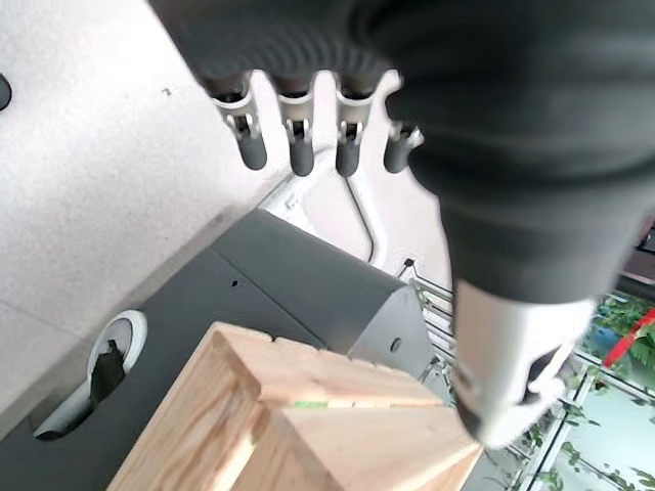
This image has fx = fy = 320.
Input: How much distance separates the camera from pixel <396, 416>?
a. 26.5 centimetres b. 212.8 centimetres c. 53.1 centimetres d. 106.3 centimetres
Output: a. 26.5 centimetres
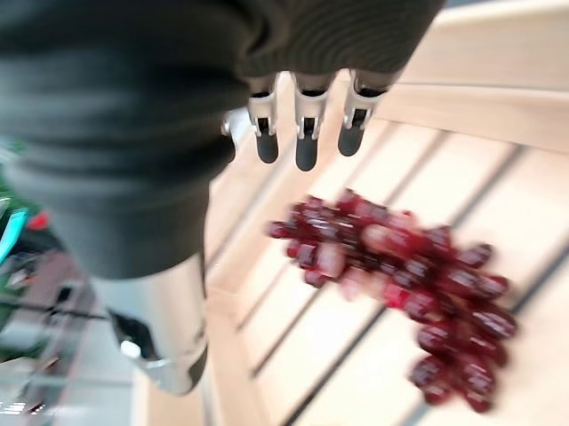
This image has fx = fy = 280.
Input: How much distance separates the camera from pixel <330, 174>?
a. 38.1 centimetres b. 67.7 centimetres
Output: a. 38.1 centimetres
